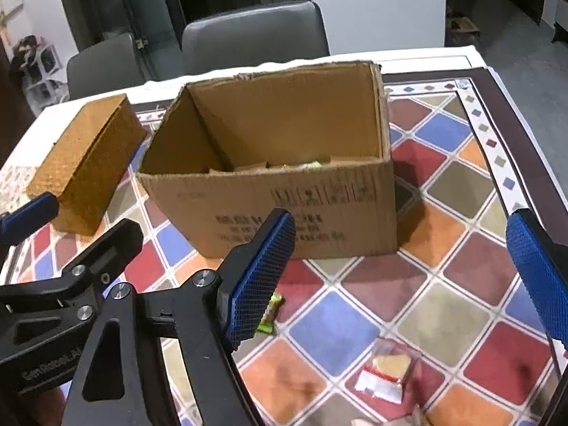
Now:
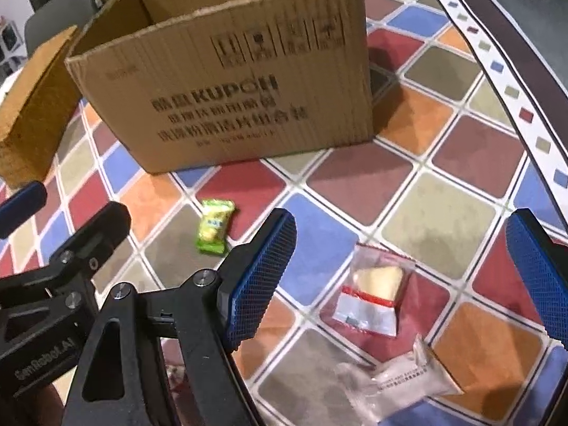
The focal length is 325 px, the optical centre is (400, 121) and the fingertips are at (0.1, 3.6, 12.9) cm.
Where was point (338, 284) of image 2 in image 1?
[360, 364]
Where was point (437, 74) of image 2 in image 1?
[456, 191]
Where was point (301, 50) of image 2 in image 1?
[342, 201]
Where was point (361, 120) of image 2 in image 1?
[387, 241]
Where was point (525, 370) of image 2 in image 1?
out of view
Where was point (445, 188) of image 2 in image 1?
[452, 296]
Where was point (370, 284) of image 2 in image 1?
[385, 366]
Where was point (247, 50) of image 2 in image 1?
[299, 198]
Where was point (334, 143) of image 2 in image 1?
[364, 253]
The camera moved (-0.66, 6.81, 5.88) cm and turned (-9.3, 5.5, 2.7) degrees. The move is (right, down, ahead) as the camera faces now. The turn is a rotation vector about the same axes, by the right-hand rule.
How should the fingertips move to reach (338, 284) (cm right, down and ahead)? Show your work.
Match in image 1: (360, 364)
Lens distortion: too large to triangulate
Depth by eye ≈ 19.8 cm
Right of the camera ≈ -4.3 cm
Down from the camera ≈ 11.1 cm
Offset = (right, down, depth) - fingertips = (-4.3, 11.1, 19.8) - (0.1, 3.6, 12.9) = (-4.4, 7.5, 6.9) cm
Would closing now pinch that exact spot? no
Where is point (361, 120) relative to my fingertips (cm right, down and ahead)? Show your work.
Match in image 1: (387, 241)
Lens distortion: too large to triangulate
Depth by eye ≈ 25.1 cm
Right of the camera = (x - centre x) · depth / focal length = (361 - 400) · 25.1 / 325 = -3.0 cm
Down from the camera = (y - centre y) · depth / focal length = (120 - 121) · 25.1 / 325 = -0.1 cm
Offset = (right, down, depth) - fingertips = (-3.0, -0.1, 25.1) - (0.1, 3.6, 12.9) = (-3.1, -3.7, 12.2) cm
Would closing now pinch that exact spot? no
